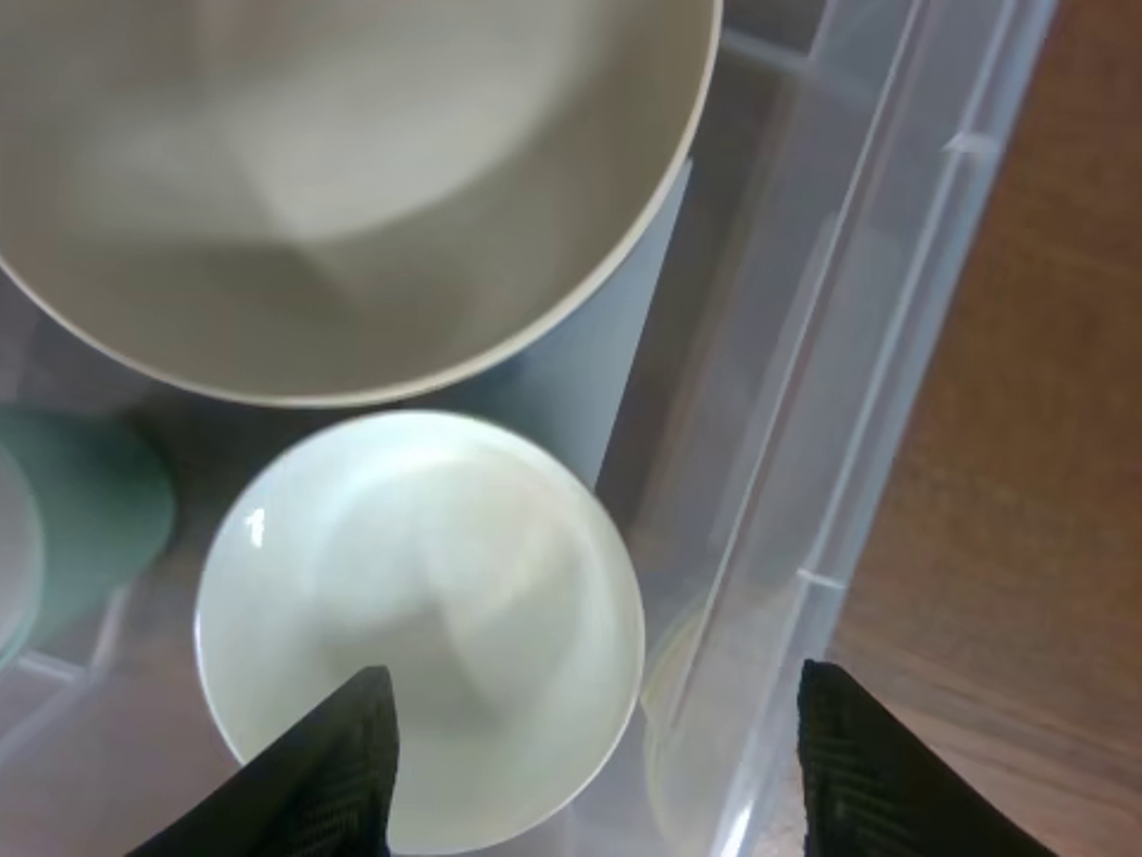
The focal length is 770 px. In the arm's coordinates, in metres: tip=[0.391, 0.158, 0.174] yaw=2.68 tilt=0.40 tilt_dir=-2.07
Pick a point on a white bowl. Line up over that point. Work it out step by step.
White bowl: pixel (422, 555)
Where the gripper would land: (575, 527)
Gap right in the image ~ -0.049 m
Gap up in the image ~ -0.012 m
Image right, in the arm's axes = (cos(yaw), sin(yaw)) = (cos(2.68), sin(2.68)) = (-0.895, 0.445)
Image up, in the arm's axes = (-sin(yaw), cos(yaw)) = (-0.445, -0.895)
Move = gap right * image right + gap up * image up = -0.049 * (-0.895, 0.445) + (-0.012) * (-0.445, -0.895) = (0.049, -0.011) m
New position = tip + move = (0.391, 0.158) + (0.049, -0.011) = (0.440, 0.147) m
Distance to move = sqrt(0.049**2 + (-0.011)**2) = 0.050 m
Lined up before the move (within 0.02 m)? 0.050 >= 0.02, so no
